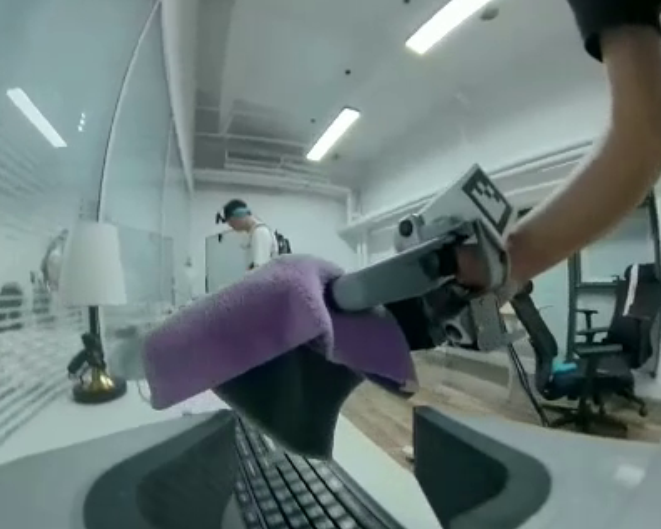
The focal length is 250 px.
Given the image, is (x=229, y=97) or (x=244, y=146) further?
(x=244, y=146)

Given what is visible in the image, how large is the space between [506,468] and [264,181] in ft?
14.552

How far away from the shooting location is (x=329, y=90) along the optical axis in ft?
9.163

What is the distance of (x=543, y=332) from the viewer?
4.112ft

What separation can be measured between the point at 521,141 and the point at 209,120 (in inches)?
150.75

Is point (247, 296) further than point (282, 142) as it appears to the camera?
No

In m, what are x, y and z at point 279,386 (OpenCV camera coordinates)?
(-0.032, 0.076, 0.144)

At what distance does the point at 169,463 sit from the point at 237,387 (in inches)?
3.90

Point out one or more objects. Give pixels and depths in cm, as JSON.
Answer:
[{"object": "cloth", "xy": [266, 327], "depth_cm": 12.8}]

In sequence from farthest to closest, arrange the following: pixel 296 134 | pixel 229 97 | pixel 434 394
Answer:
pixel 296 134 > pixel 229 97 > pixel 434 394

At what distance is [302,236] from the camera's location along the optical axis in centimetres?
448.4

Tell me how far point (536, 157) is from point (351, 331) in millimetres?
2690

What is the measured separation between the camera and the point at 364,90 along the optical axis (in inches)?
109.47

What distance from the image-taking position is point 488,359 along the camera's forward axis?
2.560m

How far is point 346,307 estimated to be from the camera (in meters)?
0.165

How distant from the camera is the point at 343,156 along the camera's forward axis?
425.6 centimetres

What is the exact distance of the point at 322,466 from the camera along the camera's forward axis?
0.804 feet

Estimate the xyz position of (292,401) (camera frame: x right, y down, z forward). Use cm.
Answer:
(-2.4, 8.7, 14.5)
